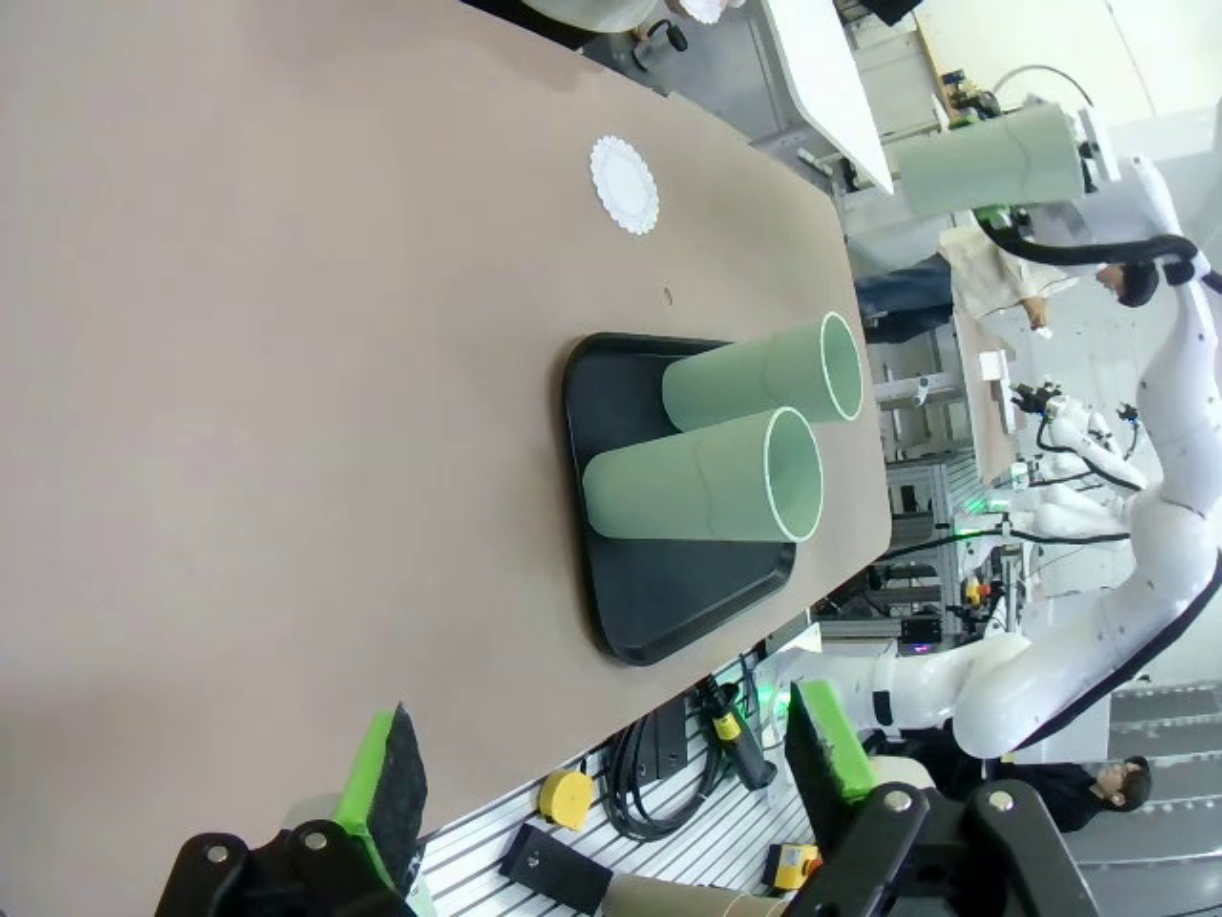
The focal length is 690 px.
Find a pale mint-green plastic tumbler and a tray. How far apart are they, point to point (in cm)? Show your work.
Pale mint-green plastic tumbler: at (739, 478), depth: about 40.9 cm
Tray: at (655, 593), depth: about 56.6 cm
Gap in the image plane: about 10.6 cm
Depth gap = 56.6 - 40.9 = 15.7 cm
Straight-line distance = sqrt(gap in the image plane^2 + depth gap^2) = sqrt(10.6^2 + 15.7^2) = 18.9 cm
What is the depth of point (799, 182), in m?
0.950
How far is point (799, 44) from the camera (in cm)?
115.3
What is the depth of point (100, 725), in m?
0.241
